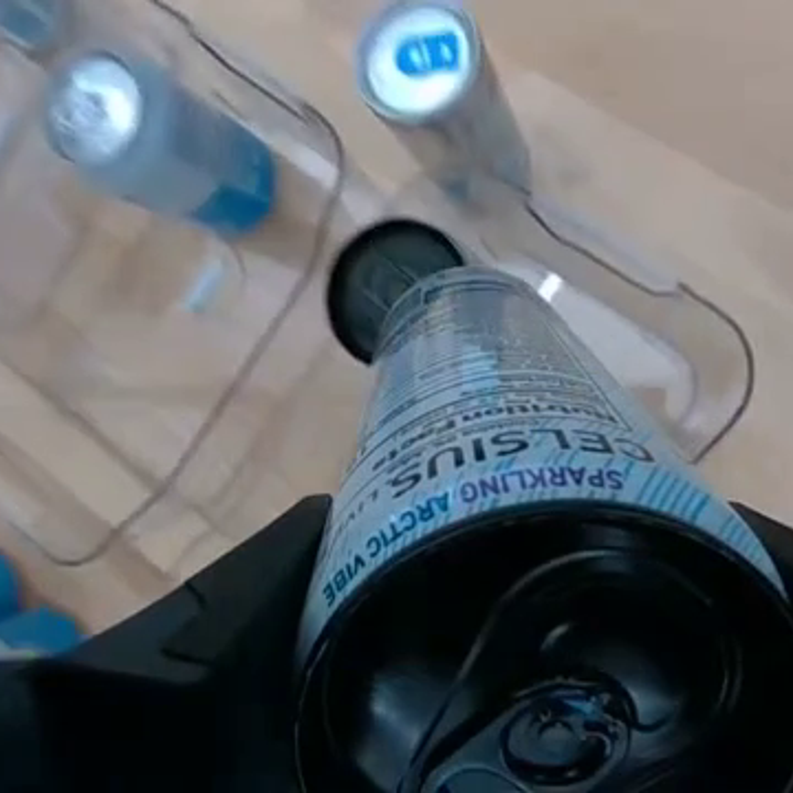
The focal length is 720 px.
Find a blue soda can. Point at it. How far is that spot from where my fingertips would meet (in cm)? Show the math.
Where the fingertips would meet: pixel (533, 523), depth ~ 10.9 cm
Blue soda can: pixel (157, 146), depth ~ 31.9 cm
Forward = object depth - fingertip depth = 31.9 - 10.9 = 21.0 cm
Right of the fingertips ~ -14.9 cm
Down from the fingertips ~ -13.3 cm
Distance = sqrt(forward**2 + right**2 + down**2) = sqrt(21.0**2 + (-14.9)**2 + (-13.3)**2) = 29.0 cm
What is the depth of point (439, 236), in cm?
24.7
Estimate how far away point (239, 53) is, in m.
0.44
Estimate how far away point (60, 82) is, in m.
0.33
